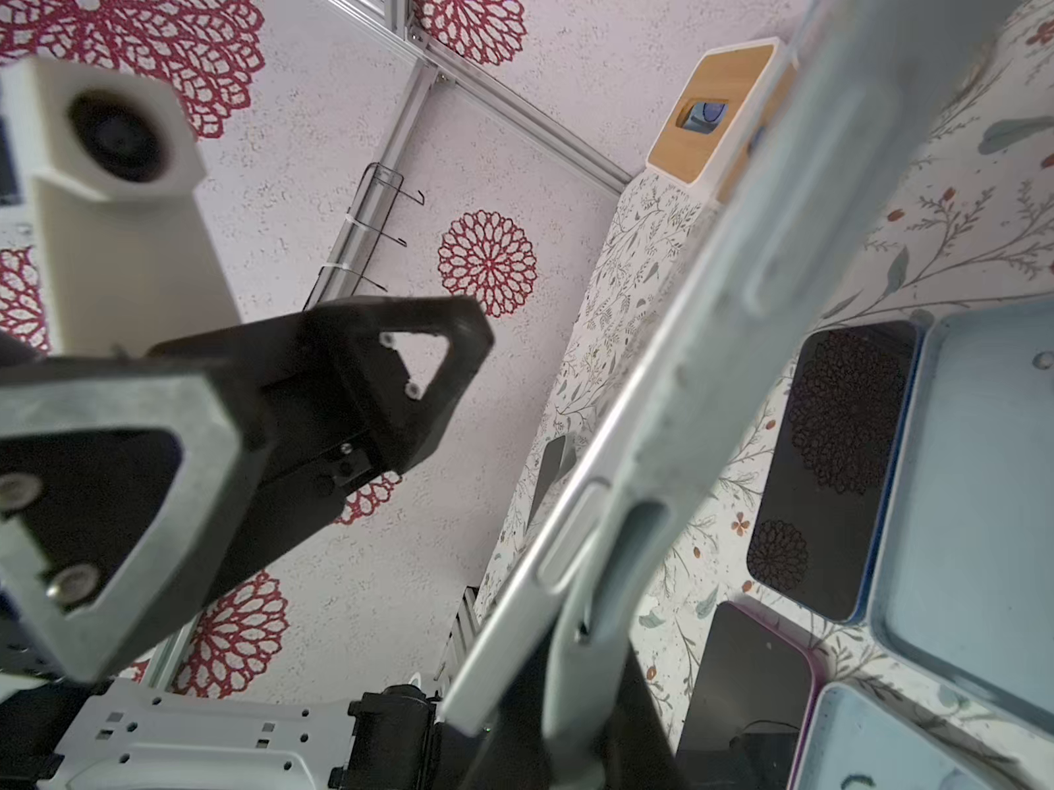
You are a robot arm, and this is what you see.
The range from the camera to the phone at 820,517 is 23.6 cm.
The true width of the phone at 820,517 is 6.6 cm.
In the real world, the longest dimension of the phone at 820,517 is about 14.7 cm.
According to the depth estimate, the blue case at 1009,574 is 16.8 cm from the camera.
